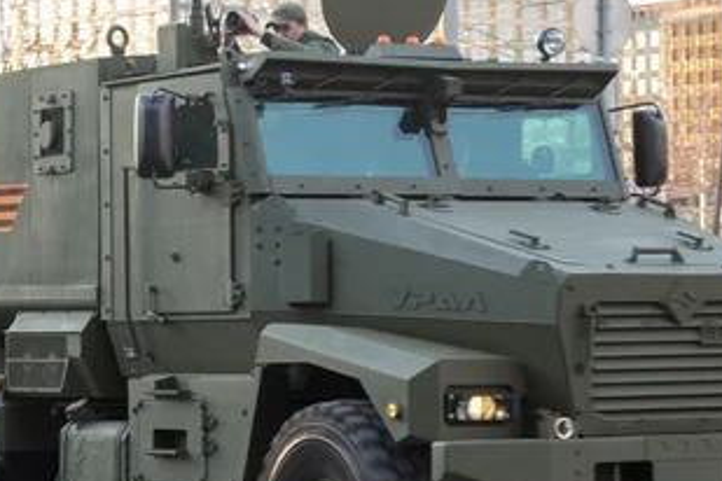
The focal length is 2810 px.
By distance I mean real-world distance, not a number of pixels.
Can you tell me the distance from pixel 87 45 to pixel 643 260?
66.9m

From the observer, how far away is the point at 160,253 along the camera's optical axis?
1358cm

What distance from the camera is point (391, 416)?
1131 centimetres

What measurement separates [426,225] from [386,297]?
1.17ft

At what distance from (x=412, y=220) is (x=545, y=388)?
3.94ft

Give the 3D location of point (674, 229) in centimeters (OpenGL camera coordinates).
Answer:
(140, 5, -1258)

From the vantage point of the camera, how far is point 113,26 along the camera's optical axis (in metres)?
14.6

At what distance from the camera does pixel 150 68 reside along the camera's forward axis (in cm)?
1402

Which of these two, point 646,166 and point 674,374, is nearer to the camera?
point 674,374

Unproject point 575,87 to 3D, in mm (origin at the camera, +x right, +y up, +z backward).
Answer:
(1037, 738, -13568)

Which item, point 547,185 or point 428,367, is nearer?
point 428,367

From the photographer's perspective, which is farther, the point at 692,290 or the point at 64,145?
the point at 64,145

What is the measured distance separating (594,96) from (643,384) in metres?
2.56

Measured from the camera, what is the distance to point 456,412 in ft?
36.9

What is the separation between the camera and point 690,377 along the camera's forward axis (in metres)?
11.6

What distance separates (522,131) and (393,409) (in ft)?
8.06

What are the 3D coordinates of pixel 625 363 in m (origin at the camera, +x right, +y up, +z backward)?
(1.08, -0.50, -11.43)

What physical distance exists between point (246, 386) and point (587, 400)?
6.40ft

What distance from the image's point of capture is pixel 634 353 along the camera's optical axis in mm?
11449

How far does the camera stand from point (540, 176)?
43.5 feet

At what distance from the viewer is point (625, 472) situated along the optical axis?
1131cm
